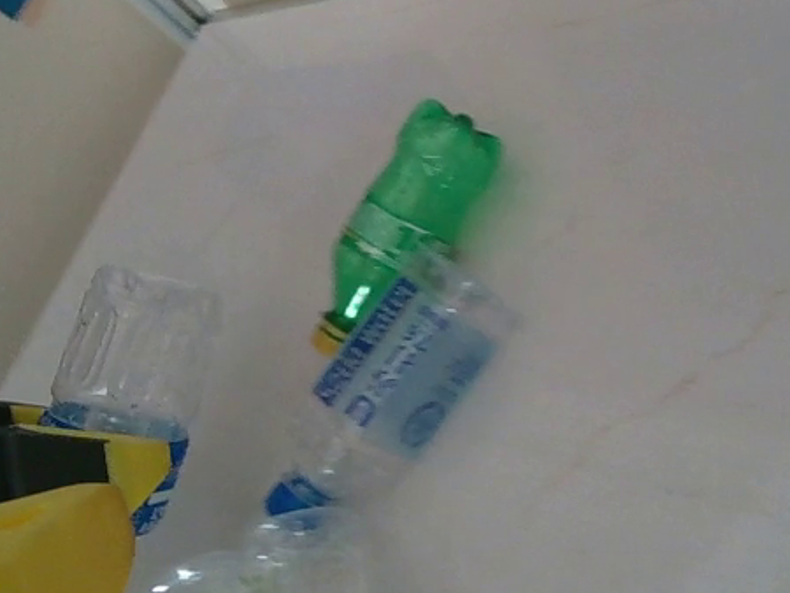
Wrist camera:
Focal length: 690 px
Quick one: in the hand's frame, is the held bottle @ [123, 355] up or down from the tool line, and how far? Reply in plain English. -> The gripper's vertical error to the held bottle @ [123, 355], expressed in its own frame, is 11.5 cm down.
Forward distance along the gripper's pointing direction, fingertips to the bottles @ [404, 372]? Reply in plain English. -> The bottles @ [404, 372]: 20.9 cm.
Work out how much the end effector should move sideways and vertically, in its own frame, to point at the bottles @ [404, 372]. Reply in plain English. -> The alignment correction needed for the bottles @ [404, 372] in the end effector's frame is 3.1 cm left and 12.1 cm down.
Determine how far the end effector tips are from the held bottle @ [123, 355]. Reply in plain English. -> About 29.7 cm straight-line.
